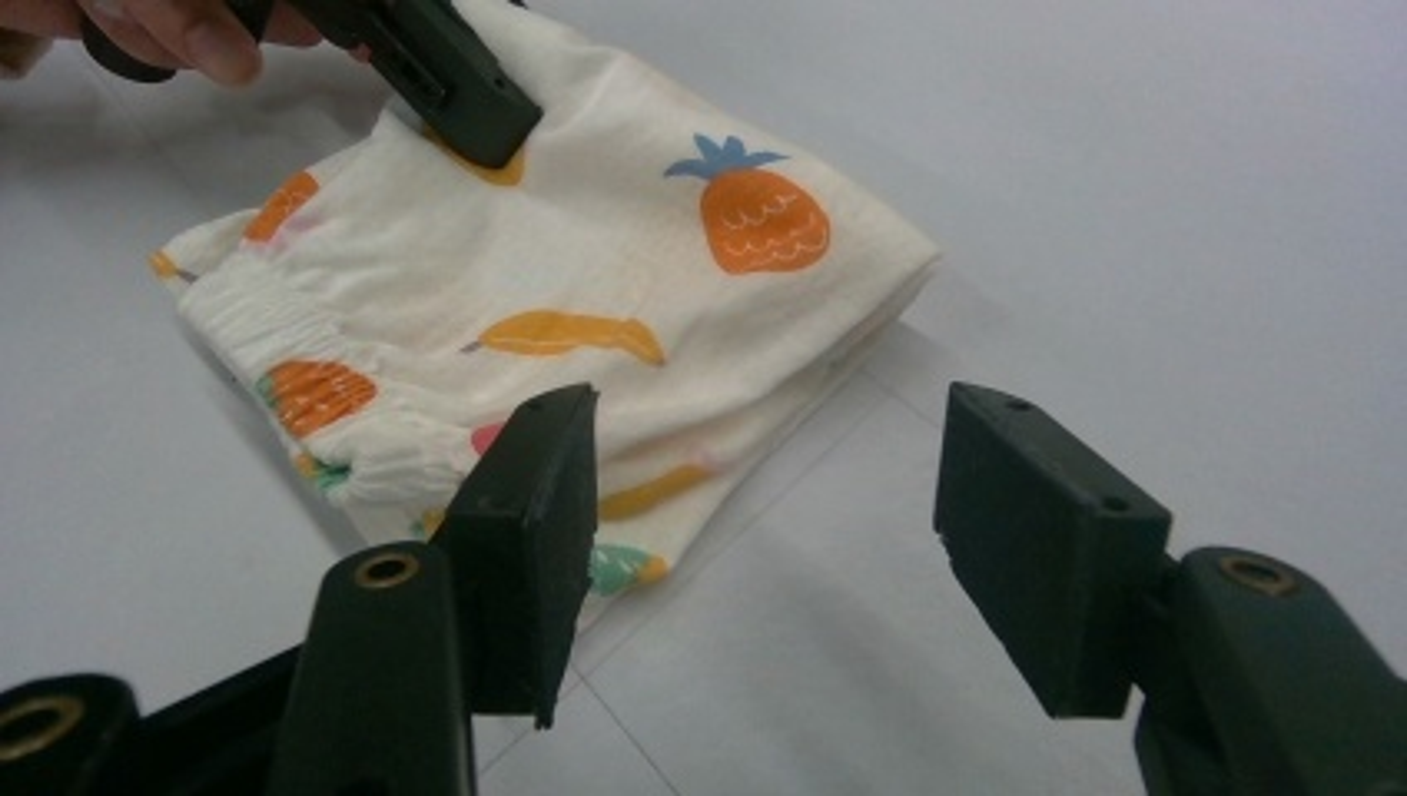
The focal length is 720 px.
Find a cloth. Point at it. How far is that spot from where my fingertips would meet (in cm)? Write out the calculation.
Where the fingertips would meet: pixel (759, 439), depth ≈ 11.2 cm
Cloth: pixel (632, 263), depth ≈ 16.4 cm
Forward = object depth − fingertip depth = 16.4 − 11.2 = 5.2 cm
Right of the fingertips ≈ -2.5 cm
Down from the fingertips ≈ -3.7 cm
Total distance = √(forward² + right² + down²) = √(5.2² + (-2.5)² + (-3.7)²) = 6.9 cm
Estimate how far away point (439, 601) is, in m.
0.060
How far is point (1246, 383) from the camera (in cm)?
16.4
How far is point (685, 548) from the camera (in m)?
0.153
